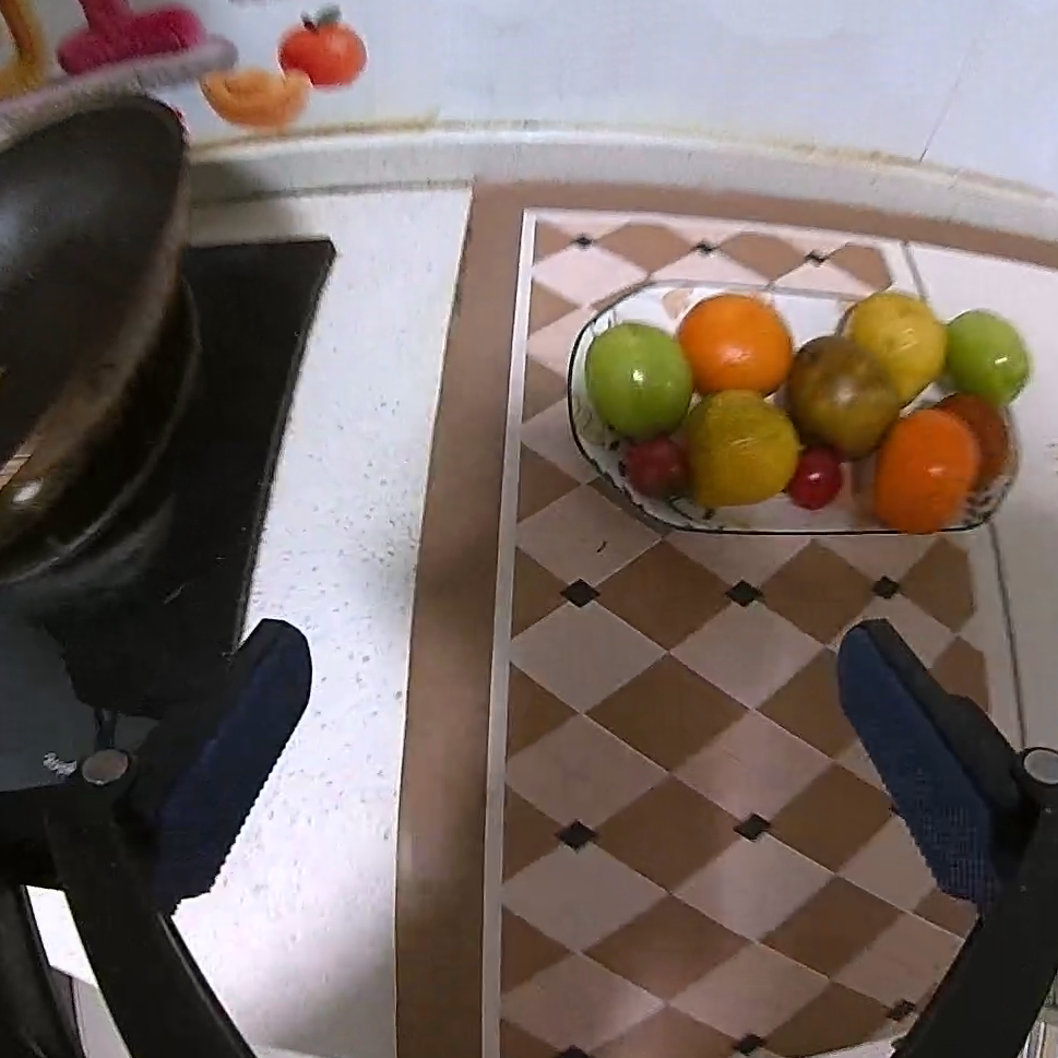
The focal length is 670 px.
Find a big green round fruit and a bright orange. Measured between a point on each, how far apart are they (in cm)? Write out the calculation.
Big green round fruit: pixel (634, 367), depth ≈ 32.5 cm
Bright orange: pixel (732, 337), depth ≈ 33.9 cm
Difference in the image plane ≈ 5.5 cm
Depth difference = 33.9 - 32.5 = 1.4 cm
Total distance = sqrt(difference in the image plane^2 + depth difference^2) = sqrt(5.5^2 + 1.4^2) = 5.7 cm
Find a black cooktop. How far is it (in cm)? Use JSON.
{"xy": [52, 668], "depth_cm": 27.9}
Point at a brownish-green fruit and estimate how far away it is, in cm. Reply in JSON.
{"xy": [841, 392], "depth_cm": 31.5}
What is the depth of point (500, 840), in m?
0.266
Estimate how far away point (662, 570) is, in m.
0.334
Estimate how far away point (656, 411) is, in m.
0.328
